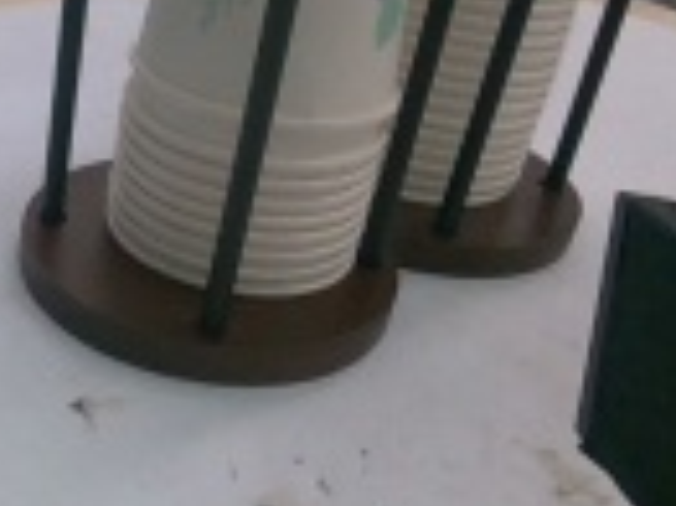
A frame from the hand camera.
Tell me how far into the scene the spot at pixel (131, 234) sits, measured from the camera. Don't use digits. twelve inches
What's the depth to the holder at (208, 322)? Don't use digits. eleven inches
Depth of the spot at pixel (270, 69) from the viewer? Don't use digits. ten inches
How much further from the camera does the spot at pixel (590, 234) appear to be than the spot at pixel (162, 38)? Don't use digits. five inches
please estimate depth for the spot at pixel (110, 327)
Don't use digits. eleven inches
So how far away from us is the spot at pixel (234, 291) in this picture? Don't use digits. eleven inches
